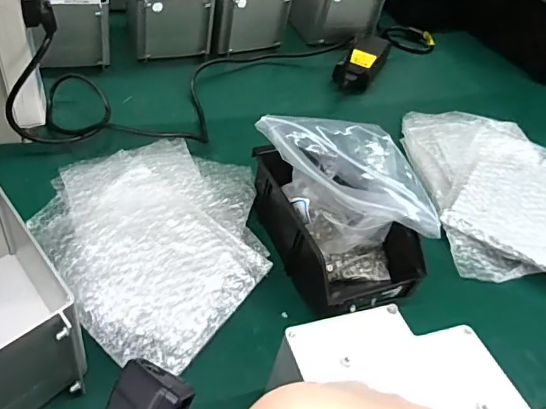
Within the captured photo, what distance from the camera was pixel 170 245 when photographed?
1.453 ft

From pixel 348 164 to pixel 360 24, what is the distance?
0.504 m

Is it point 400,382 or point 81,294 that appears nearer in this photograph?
point 400,382

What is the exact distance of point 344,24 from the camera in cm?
80.1

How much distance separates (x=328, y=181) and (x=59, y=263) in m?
0.253

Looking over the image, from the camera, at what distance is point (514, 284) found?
52.8cm

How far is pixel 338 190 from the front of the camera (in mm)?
413

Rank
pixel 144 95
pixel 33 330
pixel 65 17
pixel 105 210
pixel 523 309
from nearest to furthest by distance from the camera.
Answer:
1. pixel 33 330
2. pixel 105 210
3. pixel 523 309
4. pixel 65 17
5. pixel 144 95

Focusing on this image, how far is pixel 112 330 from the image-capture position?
1.289 feet

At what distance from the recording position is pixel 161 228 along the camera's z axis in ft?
1.480

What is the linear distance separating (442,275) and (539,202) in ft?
0.534

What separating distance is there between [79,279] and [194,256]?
107mm

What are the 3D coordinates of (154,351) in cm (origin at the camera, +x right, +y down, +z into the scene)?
(-10.0, 11.8, 38.8)

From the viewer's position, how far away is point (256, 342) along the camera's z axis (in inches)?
17.02

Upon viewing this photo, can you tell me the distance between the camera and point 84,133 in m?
0.533

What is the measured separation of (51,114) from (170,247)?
27.7cm

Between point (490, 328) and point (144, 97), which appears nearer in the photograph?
point (490, 328)

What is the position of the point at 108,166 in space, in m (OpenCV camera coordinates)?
(-0.193, -0.044, 0.506)

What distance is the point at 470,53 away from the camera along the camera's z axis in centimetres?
86.6

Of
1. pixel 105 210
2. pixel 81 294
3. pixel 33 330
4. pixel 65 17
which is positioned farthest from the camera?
pixel 65 17

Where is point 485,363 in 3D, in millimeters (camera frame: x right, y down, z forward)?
(130, 96, 335)

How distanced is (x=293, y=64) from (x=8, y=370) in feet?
2.042

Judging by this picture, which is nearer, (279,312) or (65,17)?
(279,312)
